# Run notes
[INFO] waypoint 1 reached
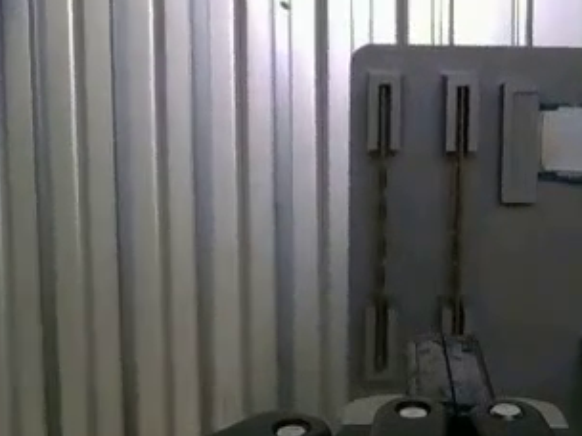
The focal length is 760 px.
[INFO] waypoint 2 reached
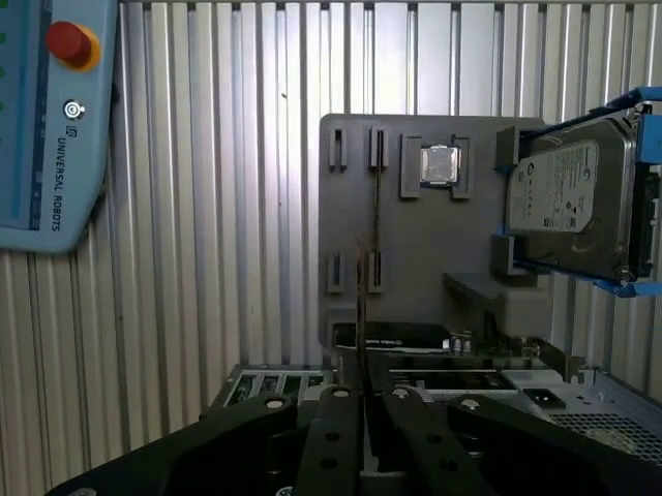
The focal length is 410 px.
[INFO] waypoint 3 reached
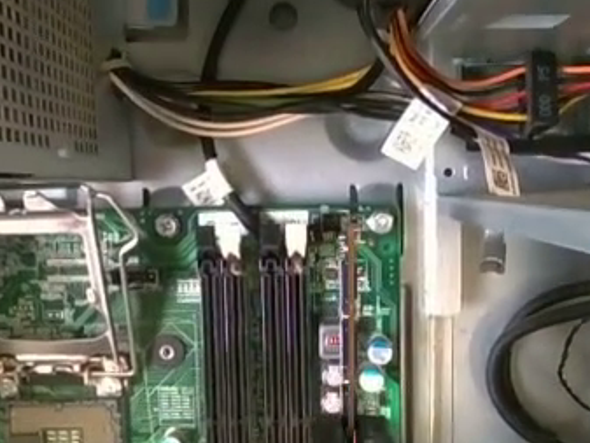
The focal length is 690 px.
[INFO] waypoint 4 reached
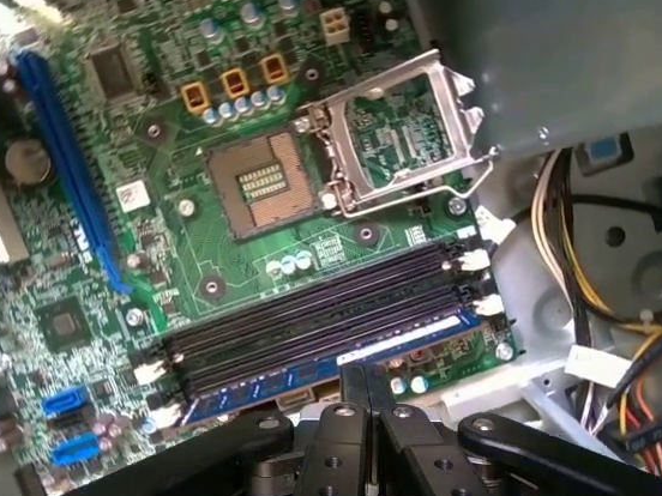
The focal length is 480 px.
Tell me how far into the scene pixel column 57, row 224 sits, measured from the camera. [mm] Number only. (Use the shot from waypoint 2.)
343
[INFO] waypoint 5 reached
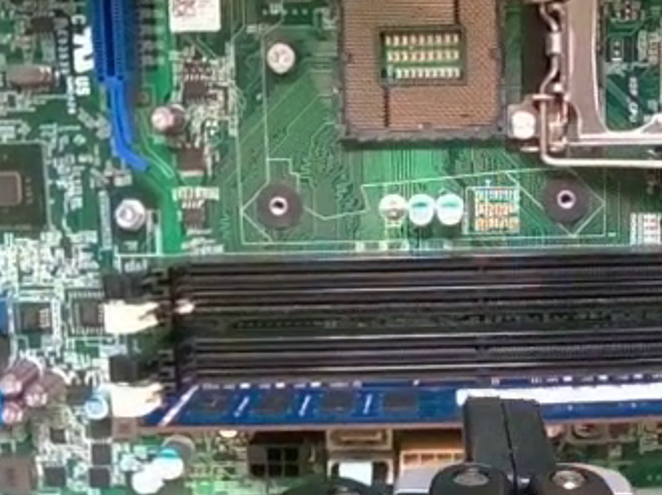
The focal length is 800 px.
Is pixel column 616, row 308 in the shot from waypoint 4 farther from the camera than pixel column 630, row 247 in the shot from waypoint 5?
Yes
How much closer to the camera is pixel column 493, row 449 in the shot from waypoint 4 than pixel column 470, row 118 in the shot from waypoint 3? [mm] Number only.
105
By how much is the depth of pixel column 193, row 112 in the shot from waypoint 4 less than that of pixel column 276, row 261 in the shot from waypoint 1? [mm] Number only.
181
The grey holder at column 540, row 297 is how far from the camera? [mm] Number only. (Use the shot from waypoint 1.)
368
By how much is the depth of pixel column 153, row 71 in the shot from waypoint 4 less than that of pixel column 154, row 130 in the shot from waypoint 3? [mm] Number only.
34
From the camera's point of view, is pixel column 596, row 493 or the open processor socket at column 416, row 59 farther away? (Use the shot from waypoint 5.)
open processor socket at column 416, row 59
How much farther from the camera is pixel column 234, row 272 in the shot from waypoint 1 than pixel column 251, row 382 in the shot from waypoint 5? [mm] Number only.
179
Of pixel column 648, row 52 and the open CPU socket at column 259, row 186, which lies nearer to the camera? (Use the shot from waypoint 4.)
pixel column 648, row 52
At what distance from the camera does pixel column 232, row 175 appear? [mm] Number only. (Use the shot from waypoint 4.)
212
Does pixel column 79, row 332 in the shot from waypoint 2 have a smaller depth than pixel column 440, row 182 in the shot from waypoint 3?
No
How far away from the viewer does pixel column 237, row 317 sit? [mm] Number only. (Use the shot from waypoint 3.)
230
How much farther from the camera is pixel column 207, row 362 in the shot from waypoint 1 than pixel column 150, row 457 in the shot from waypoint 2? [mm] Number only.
319
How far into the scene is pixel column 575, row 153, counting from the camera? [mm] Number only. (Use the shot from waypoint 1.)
346
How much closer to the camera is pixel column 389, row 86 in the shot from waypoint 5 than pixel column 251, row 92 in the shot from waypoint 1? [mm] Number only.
173
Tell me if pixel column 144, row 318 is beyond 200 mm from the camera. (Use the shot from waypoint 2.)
Yes
